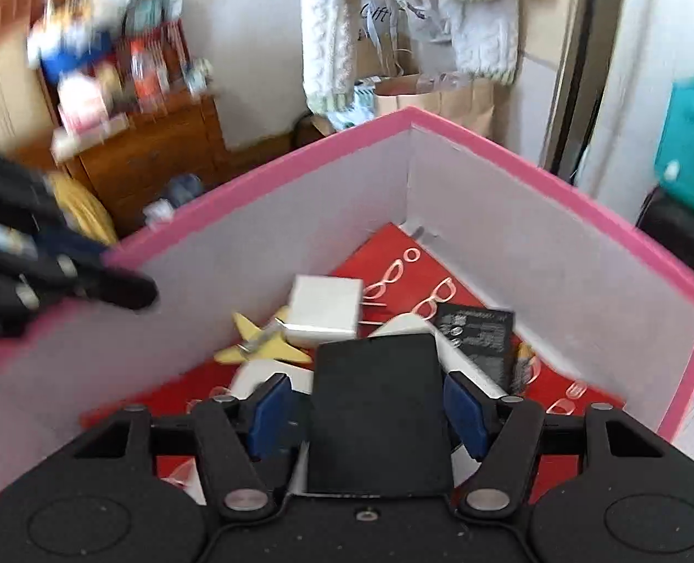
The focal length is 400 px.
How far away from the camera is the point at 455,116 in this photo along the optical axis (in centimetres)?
97.2

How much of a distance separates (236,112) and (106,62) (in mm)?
579

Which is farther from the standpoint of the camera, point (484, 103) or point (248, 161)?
point (248, 161)

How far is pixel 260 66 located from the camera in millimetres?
1314

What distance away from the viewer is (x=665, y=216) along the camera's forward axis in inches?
21.19

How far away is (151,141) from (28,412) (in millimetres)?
950

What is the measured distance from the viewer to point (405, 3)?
1081 millimetres

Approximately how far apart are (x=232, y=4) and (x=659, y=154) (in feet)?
4.252

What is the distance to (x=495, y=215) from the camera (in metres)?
0.218

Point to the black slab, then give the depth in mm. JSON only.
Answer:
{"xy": [377, 414], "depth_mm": 177}

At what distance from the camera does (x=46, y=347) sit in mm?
159

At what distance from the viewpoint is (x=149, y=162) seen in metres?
0.975

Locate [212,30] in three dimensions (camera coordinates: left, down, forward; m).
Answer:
(0.458, -0.844, 1.129)

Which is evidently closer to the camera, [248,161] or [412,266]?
[412,266]

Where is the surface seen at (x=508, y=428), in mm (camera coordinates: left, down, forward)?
(-34, 31, 77)

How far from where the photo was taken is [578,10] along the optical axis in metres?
0.733

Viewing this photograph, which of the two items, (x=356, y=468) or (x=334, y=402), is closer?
(x=356, y=468)

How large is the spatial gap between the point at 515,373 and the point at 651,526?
18.1 centimetres
